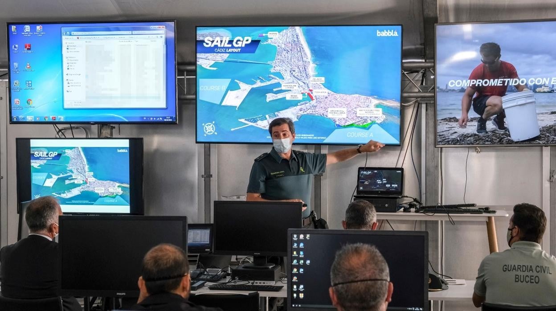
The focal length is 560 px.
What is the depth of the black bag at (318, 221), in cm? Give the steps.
Endpoints: (313, 210), (319, 229)
Actual size ~ 14.4 cm
Apparent size = sqrt((319 - 313)**2 + (229 - 210)**2) = 20 px
Depth = focal length * actual size / apparent size = 560 * 14.4 / 20 = 403.2 cm
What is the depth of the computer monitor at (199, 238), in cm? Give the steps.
Endpoints: (199, 223), (199, 253)
Actual size ~ 21.3 cm
Apparent size = 253 - 223 = 30 px
Depth = focal length * actual size / apparent size = 560 * 21.3 / 30 = 397.6 cm
